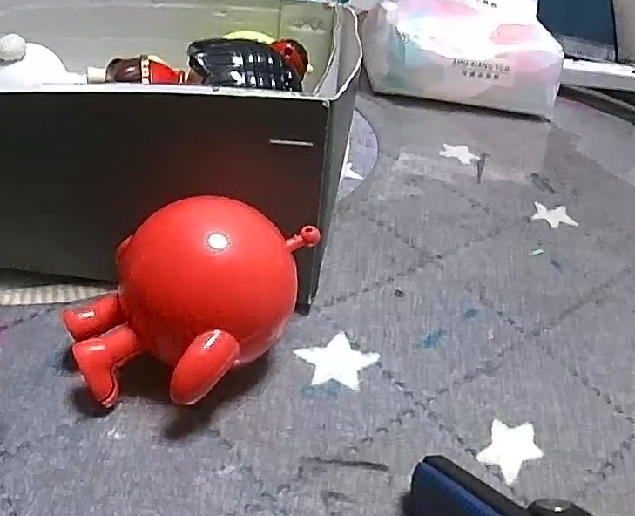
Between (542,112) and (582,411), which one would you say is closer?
(582,411)

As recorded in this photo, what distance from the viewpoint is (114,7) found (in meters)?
0.35

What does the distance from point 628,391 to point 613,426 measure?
2.0 cm

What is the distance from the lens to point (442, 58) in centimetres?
38.9

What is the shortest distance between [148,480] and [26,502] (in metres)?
0.03

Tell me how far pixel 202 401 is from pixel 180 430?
0.01 m

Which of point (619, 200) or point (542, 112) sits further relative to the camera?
point (542, 112)

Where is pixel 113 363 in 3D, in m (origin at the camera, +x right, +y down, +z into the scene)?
(-0.055, 0.028, 0.167)

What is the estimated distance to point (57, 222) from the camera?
8.02 inches

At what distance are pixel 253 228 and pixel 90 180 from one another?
0.202 feet

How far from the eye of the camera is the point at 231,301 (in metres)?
0.16

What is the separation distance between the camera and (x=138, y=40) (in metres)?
0.36

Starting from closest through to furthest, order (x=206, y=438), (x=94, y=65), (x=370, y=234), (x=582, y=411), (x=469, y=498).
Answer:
(x=469, y=498)
(x=206, y=438)
(x=582, y=411)
(x=370, y=234)
(x=94, y=65)

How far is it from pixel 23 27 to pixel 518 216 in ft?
0.99

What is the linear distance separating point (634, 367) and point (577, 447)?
53 mm

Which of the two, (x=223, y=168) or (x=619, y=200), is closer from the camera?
(x=223, y=168)

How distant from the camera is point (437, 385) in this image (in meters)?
0.20

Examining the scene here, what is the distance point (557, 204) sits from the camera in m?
0.31

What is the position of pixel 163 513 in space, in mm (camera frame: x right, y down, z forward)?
(-36, 62, 146)

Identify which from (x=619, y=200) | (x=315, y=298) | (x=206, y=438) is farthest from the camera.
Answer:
(x=619, y=200)

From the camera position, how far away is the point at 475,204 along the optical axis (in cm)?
30.0

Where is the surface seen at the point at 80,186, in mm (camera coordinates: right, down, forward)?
(-75, -24, 196)

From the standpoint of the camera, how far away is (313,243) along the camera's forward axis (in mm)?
190
